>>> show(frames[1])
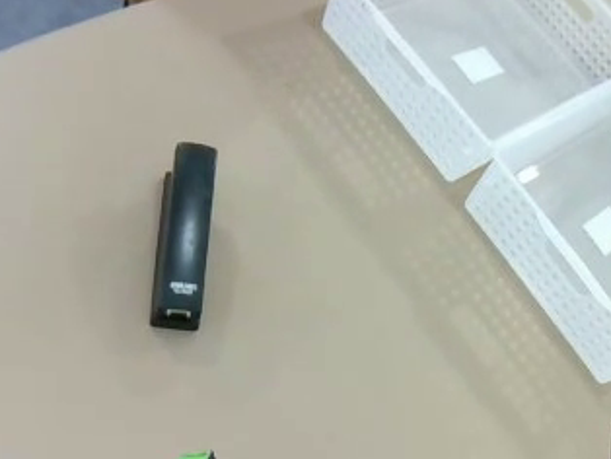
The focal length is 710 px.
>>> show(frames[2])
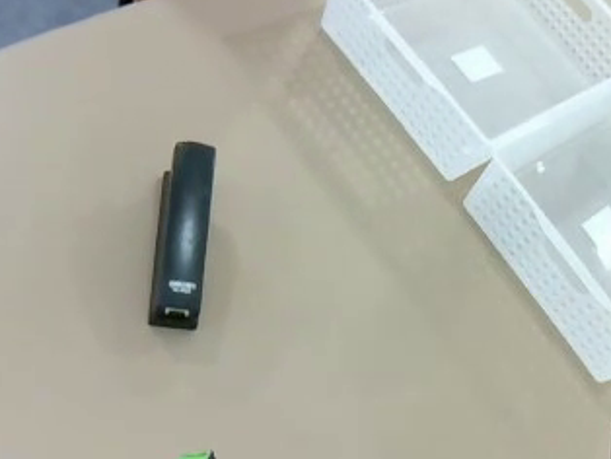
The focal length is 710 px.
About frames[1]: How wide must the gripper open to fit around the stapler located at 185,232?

I'd estimate 34 mm.

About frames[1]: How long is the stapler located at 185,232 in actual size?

Roughly 120 mm.

